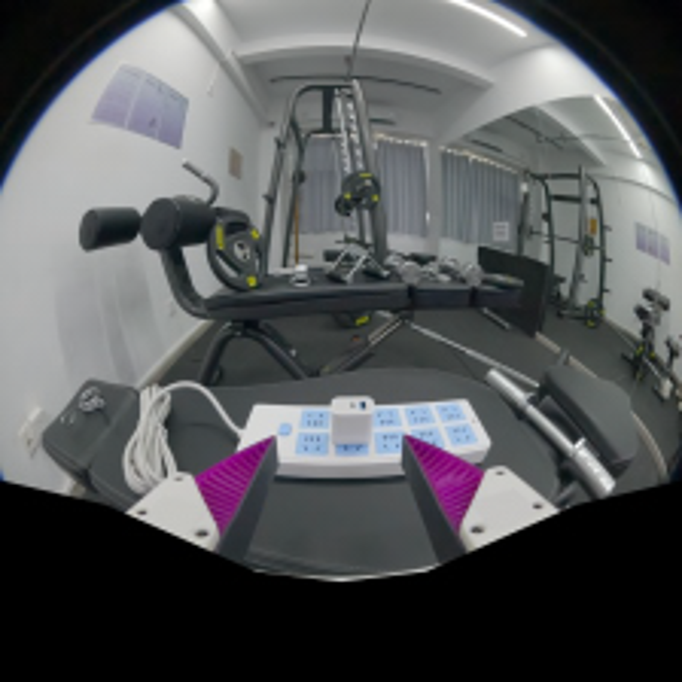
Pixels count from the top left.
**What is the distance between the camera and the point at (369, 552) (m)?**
That's 0.183 m.

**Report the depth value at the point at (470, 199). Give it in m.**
It's roughly 3.974 m from the lens.

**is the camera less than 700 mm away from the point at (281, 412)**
yes

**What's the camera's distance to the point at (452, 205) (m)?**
4.032 m.

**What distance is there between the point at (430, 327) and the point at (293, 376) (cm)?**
Just about 157.1 cm.

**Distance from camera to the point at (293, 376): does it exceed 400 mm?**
yes

